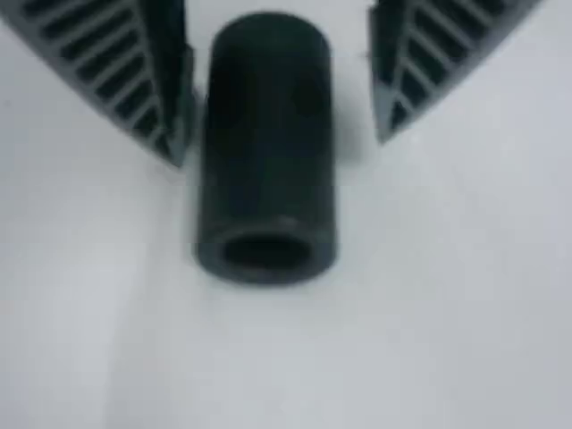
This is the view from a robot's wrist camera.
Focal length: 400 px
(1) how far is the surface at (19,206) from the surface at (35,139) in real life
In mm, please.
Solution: 24 millimetres.
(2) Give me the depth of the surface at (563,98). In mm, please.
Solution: 125 millimetres.
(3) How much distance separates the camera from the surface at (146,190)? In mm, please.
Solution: 133 millimetres.
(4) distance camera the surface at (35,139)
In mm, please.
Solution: 125 millimetres.
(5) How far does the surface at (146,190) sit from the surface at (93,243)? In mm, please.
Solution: 28 millimetres.
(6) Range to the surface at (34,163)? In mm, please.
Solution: 128 millimetres.
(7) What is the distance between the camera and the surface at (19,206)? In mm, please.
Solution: 133 millimetres.
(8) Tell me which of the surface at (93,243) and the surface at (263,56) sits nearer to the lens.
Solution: The surface at (263,56).
